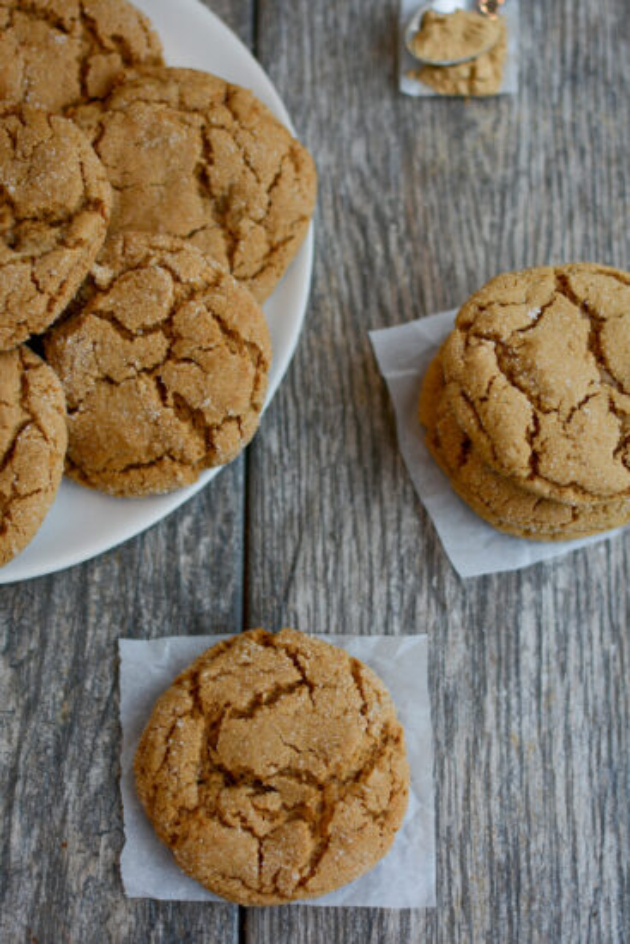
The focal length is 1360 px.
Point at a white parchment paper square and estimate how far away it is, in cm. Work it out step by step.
Position in the image: (414, 718)
Opposite edges: (122, 756), (431, 793)
Span in pixels = √((431 - 122)² + (793 - 756)²) = 311 px
Physical span ≈ 9.9 cm
Distance from the camera = focal length × physical span / span in pixels = 1360 × 9.9 / 311 = 43.3 cm
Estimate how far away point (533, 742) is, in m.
0.447
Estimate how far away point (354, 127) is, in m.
0.486
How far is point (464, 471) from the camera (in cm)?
43.1
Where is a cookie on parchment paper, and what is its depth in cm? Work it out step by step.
Position in the image: (273, 768)
Opposite edges: (242, 634), (308, 895)
Span in pixels = √((308 - 242)² + (895 - 634)²) = 269 px
Physical span ≈ 8.2 cm
Distance from the camera = focal length × physical span / span in pixels = 1360 × 8.2 / 269 = 41.5 cm
